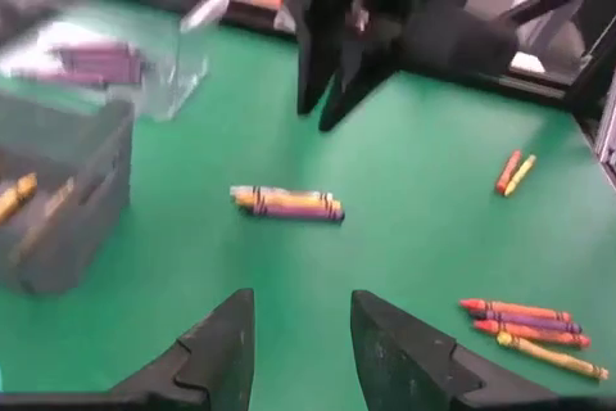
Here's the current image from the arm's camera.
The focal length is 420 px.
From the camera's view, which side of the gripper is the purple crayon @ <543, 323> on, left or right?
Right.

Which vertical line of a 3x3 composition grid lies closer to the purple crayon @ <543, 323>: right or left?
Right.

